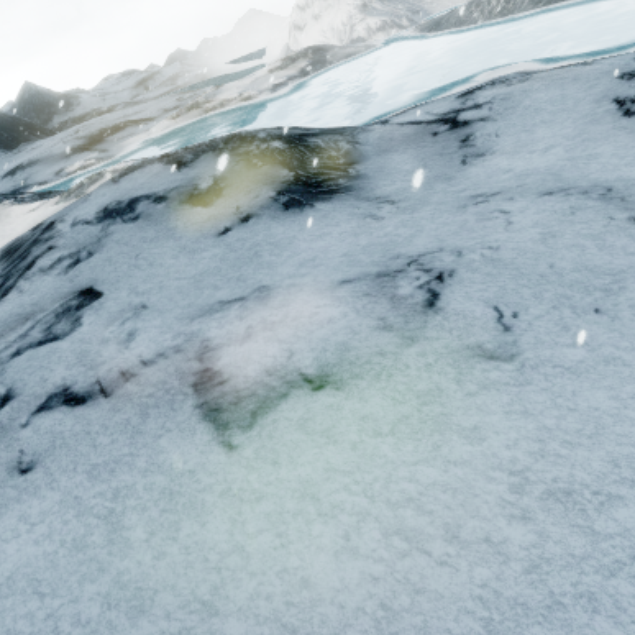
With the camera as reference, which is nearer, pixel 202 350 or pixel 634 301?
pixel 634 301

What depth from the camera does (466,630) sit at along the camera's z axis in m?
1.89

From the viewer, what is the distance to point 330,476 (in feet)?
8.32

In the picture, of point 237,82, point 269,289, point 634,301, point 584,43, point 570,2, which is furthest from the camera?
point 237,82

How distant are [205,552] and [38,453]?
149 cm

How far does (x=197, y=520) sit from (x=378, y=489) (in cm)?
85

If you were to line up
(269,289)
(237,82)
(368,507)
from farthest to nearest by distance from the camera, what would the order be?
(237,82) → (269,289) → (368,507)

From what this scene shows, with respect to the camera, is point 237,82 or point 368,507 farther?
point 237,82

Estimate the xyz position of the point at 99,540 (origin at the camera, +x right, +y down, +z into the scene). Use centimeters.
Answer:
(-107, 107, 259)

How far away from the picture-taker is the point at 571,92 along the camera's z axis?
621 cm

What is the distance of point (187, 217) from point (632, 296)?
14.0ft

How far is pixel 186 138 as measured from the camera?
48.8 ft

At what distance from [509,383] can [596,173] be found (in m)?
2.65

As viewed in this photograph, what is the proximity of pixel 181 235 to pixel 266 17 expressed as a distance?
55.6 meters

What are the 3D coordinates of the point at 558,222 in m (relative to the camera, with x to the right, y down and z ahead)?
(1.65, -0.69, 3.86)

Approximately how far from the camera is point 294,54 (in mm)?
18536

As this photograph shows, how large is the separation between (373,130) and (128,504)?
6.31 metres

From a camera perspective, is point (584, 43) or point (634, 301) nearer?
point (634, 301)

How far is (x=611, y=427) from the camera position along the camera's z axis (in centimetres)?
239

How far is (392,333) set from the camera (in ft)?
10.5

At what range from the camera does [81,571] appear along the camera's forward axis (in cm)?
247

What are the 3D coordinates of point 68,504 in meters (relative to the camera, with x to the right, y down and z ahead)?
(-1.36, 1.00, 2.82)

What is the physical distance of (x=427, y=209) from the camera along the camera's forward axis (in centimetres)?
469
